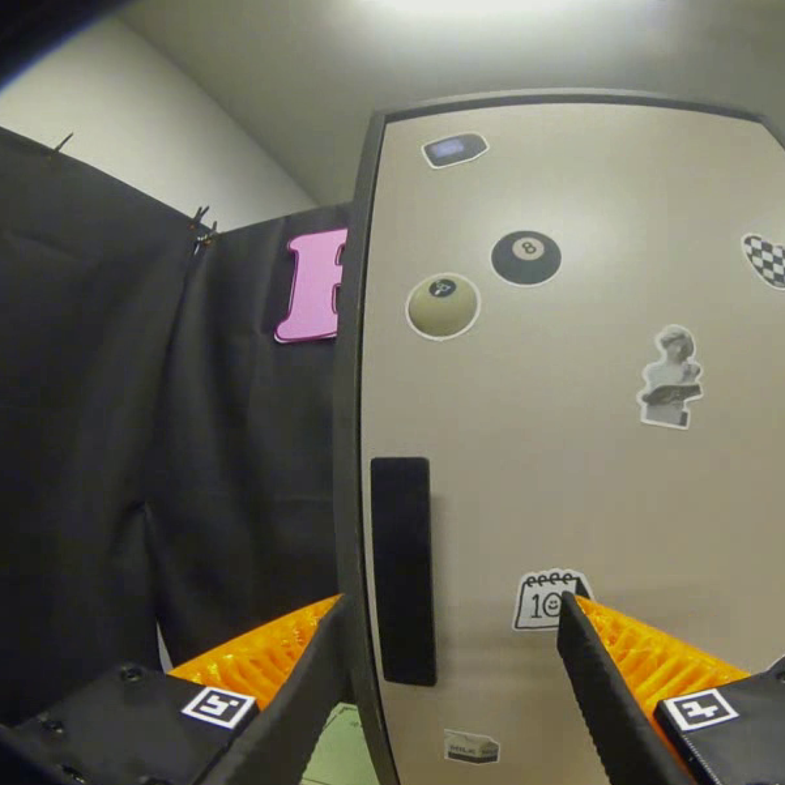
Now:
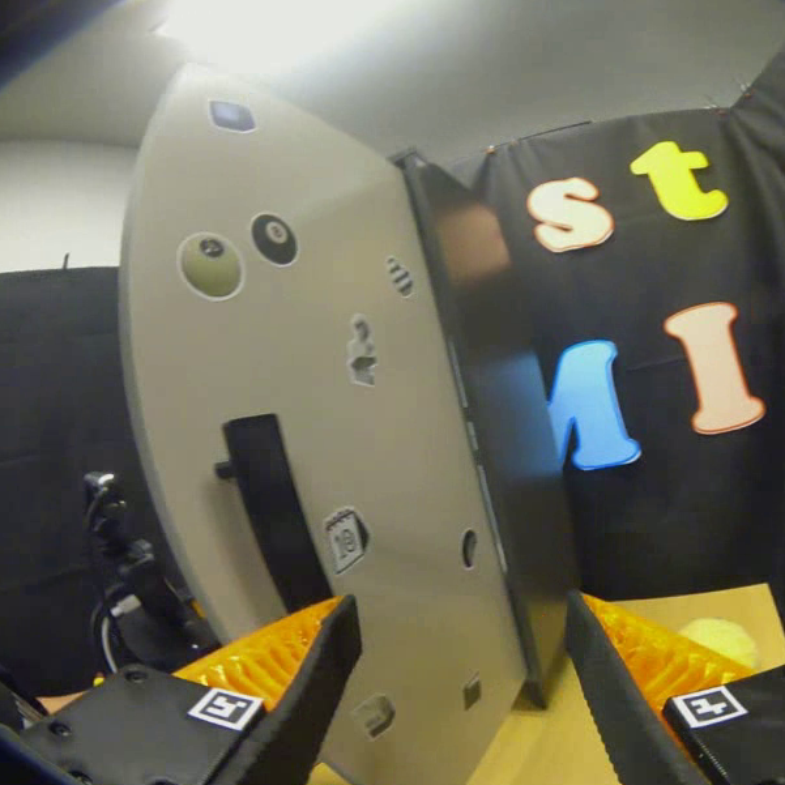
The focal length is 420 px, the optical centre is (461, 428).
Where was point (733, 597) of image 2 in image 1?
hidden
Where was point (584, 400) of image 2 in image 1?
hidden
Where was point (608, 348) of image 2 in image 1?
hidden
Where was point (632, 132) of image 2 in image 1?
hidden
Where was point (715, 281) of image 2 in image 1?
hidden
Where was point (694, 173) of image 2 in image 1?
hidden
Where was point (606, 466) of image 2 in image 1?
hidden
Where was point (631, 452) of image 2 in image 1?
hidden
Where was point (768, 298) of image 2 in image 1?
hidden
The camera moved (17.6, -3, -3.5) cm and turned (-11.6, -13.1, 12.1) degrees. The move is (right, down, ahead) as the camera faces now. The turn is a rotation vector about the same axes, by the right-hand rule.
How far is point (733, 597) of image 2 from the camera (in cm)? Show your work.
Same point in image 1: hidden, so can't triangulate
Depth by eye ≈ 67.5 cm
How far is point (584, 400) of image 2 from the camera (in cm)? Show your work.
Same point in image 1: hidden, so can't triangulate
Depth by eye ≈ 93.3 cm
